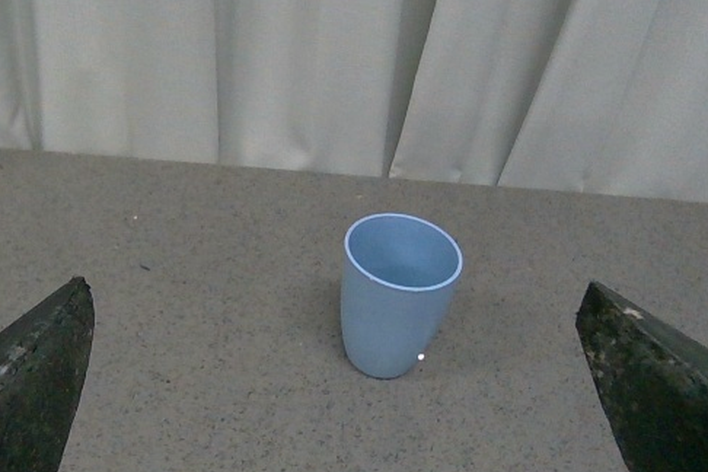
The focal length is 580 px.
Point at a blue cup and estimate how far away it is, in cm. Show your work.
Pixel: (402, 265)
Opposite edges: (395, 376), (406, 214)
Span in the image = sqrt((406 - 395)**2 + (376 - 214)**2) = 162 px
Physical span ~ 11.5 cm
Distance = focal length * physical span / span in the image = 580 * 11.5 / 162 = 41.2 cm
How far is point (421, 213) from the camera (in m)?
0.606
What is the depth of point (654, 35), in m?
0.564
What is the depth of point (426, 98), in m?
0.600
